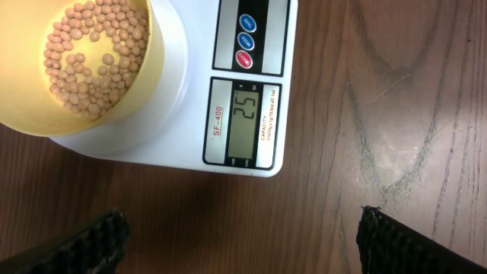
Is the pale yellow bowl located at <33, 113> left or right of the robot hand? Going by the photo, left.
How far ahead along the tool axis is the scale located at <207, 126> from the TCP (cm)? About 10.8 centimeters.
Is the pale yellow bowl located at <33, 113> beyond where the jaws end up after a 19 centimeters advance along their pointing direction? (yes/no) No
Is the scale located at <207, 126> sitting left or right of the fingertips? It's left for the scale located at <207, 126>.
